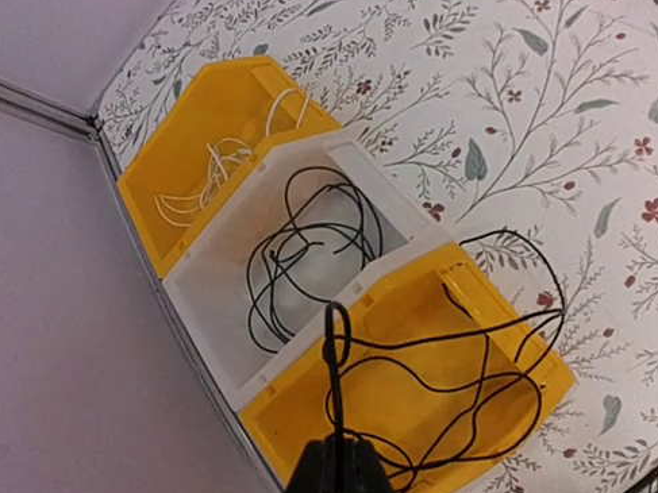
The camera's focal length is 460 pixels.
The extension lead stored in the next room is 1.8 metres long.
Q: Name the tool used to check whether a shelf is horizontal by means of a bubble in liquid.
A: A spirit level
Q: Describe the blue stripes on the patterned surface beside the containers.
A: It has no blue stripes; it has a floral and leaf pattern.
Q: Compute the norm of the vector from the spot at <341, 169> to the spot at <626, 153>. Reply in plain English.
A: The distance is about 8.1 inches.
Q: Quick check: how far is the white bin @ <220, 297> from the spot at <37, 110>? Reply in plain English.
A: About 16.6 inches, straight-line.
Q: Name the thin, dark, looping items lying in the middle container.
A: Black cables or cords
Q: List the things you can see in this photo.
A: There are yellow and white bins, black and white cords, a floral-patterned surface, a plain pale panel with a metallic edge, and a dark gripper.
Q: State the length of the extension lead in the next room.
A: 1.8 metres
Q: depth from camera for the spot at <0, 237>
Reply in plain English.
A: Somewhere near 14.7 inches.
